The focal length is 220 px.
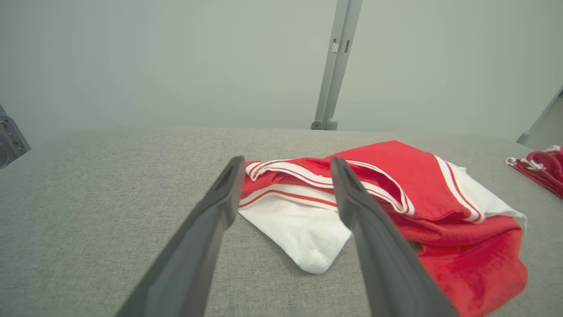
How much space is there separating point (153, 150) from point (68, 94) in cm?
55.0

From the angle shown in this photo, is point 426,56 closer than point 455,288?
No

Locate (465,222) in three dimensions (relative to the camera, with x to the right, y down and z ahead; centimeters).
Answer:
(18.5, 7.2, 21.0)

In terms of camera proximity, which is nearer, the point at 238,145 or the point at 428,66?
the point at 238,145

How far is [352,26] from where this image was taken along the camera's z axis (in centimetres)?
62.0

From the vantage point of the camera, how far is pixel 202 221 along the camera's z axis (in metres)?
0.070

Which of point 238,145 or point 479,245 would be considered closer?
point 479,245

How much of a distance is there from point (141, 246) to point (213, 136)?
0.210 metres

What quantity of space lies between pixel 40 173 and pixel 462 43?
1.074 m

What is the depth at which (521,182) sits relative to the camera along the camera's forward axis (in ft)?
1.134

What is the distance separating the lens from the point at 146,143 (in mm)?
337

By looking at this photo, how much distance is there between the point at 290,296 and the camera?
17.6 cm

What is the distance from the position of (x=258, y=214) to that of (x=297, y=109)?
1.844 ft

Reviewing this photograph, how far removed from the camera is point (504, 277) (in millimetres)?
170

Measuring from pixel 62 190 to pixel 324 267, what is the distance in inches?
12.15

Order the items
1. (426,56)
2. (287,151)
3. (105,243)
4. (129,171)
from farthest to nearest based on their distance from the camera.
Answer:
1. (426,56)
2. (287,151)
3. (129,171)
4. (105,243)

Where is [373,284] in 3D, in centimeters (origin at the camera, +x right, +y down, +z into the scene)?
(2.8, 4.0, 6.3)

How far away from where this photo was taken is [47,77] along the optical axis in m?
0.574

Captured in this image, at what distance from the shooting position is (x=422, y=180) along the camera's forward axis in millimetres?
238

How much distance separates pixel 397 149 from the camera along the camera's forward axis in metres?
0.282

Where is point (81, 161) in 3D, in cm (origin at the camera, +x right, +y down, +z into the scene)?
(-28.0, 1.4, 29.1)

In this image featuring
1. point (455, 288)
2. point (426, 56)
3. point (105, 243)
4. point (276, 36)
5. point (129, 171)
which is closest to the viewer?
point (455, 288)

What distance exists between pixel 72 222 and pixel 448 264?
0.378m
